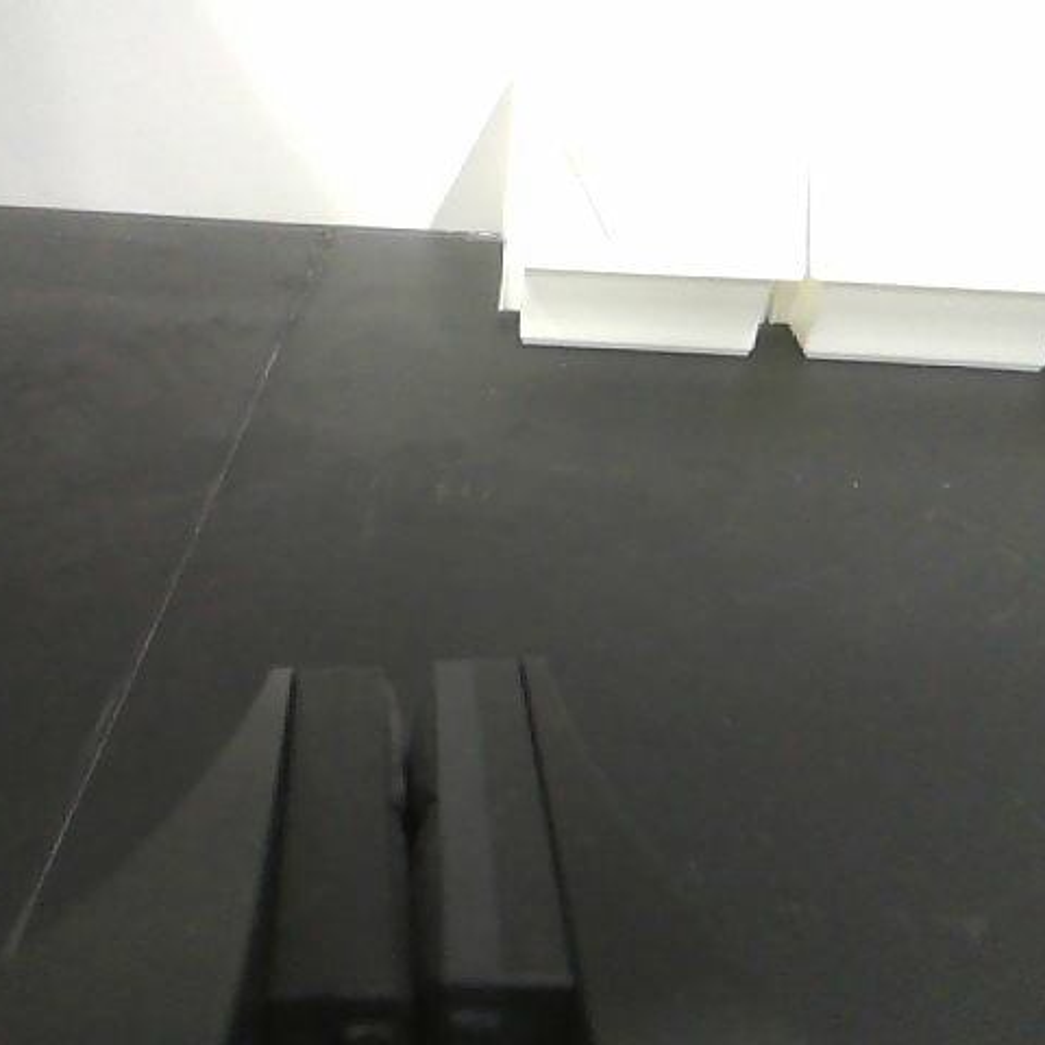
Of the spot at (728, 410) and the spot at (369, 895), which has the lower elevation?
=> The spot at (728, 410)
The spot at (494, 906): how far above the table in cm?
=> Roughly 17.9 centimetres
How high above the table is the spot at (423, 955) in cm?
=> Roughly 17.7 centimetres
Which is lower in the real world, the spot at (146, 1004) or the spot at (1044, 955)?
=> The spot at (1044, 955)
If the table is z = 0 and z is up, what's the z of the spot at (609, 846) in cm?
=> Roughly 17.9 centimetres
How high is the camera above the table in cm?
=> Roughly 24.5 centimetres
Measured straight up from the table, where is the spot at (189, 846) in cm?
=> Roughly 17.8 centimetres
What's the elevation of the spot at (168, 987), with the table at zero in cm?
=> Roughly 18.5 centimetres
